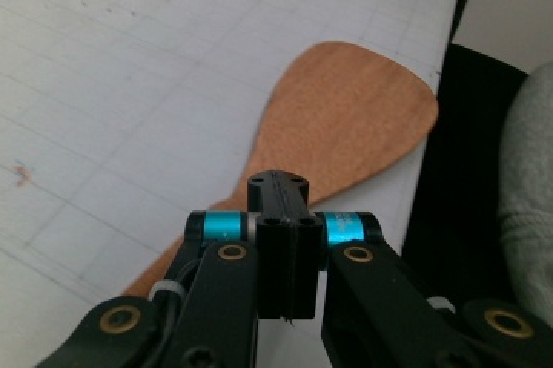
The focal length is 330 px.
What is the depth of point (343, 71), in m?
0.182
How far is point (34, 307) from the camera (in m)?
0.106
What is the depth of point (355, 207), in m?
0.140
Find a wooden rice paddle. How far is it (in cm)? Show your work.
Pixel: (349, 115)
Endpoints: (264, 114), (374, 173)
Apparent span = √((374 - 264)² + (173 - 114)²) = 125 px
Real span ≈ 5.8 cm
Distance = focal length · real span / apparent span = 330 · 5.8 / 125 = 15.3 cm
